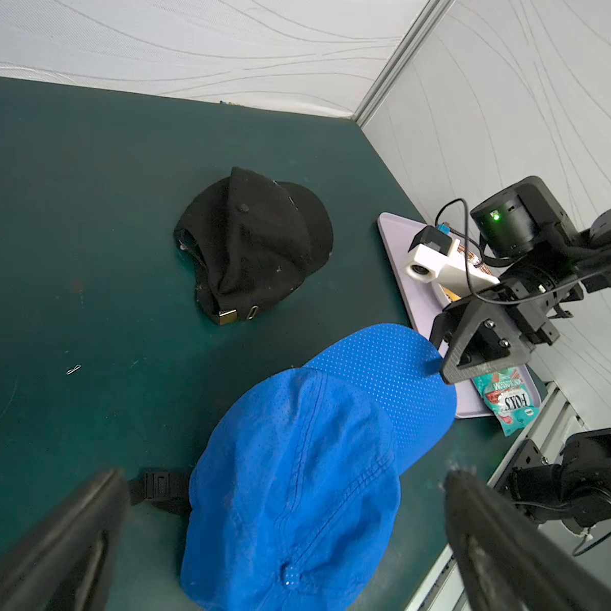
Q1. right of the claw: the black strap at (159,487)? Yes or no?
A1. No.

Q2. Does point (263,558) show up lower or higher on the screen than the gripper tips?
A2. Lower.

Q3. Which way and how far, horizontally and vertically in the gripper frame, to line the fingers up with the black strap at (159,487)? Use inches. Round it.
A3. Left 4 inches / down 7 inches.

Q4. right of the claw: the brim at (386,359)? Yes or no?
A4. Yes.

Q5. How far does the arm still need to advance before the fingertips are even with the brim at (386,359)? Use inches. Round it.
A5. 8 inches.

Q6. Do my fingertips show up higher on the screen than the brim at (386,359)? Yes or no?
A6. No.

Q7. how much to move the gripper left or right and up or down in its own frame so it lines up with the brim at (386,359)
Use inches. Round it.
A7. Right 4 inches / down 4 inches.

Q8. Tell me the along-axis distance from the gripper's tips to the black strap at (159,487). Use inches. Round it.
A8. 5 inches.

